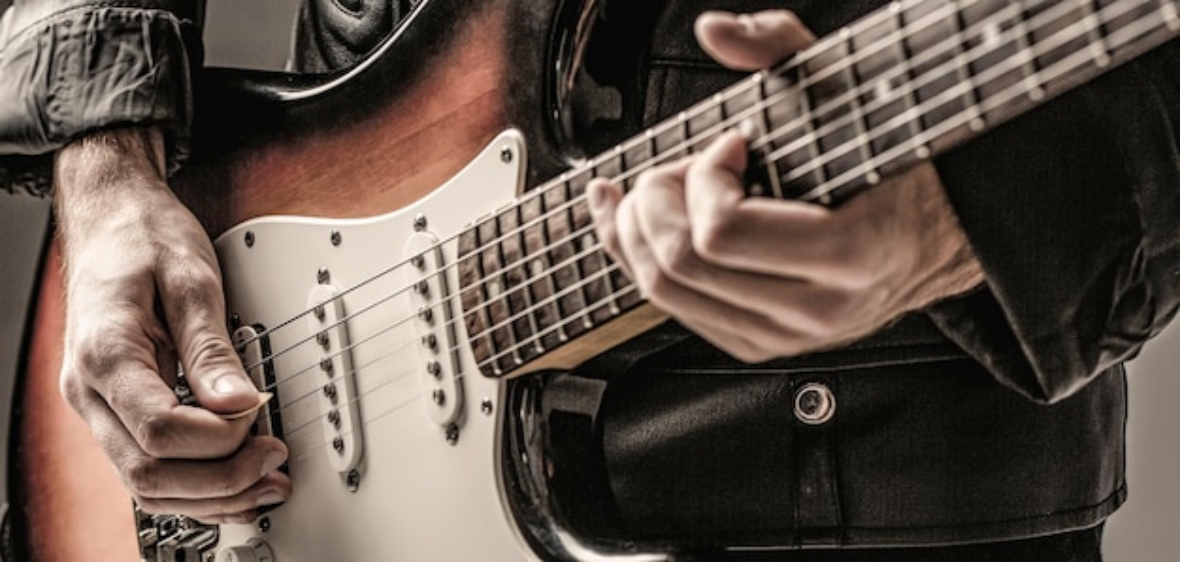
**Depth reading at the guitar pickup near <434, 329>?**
about 79.6 centimeters

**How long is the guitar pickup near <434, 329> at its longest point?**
about 6.9 centimeters

